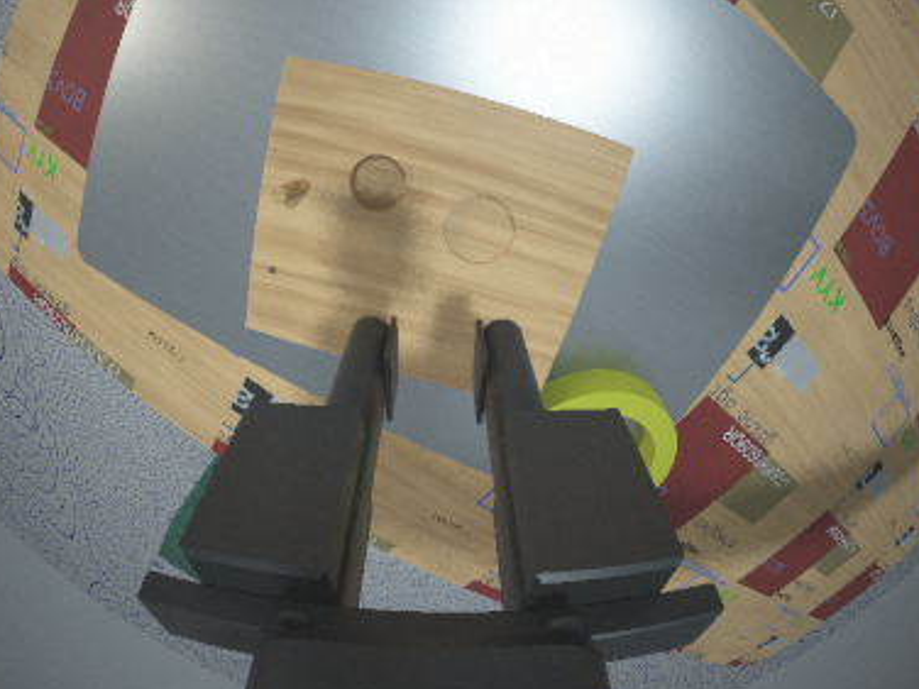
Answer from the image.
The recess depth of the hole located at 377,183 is 1.2 centimeters.
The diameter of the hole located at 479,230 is 3.2 centimeters.
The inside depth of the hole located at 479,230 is 0.4 centimeters.
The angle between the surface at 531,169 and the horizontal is 0°.
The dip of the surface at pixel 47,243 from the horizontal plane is 0°.
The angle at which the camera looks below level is 62°.
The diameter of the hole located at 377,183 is 2.6 centimeters.
